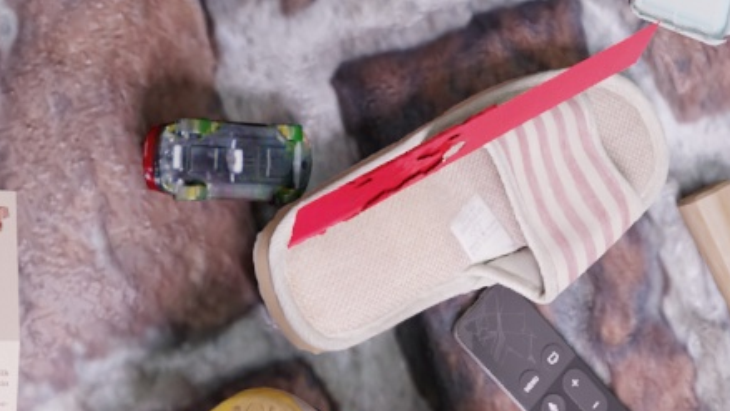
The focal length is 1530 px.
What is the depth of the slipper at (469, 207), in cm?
81.3
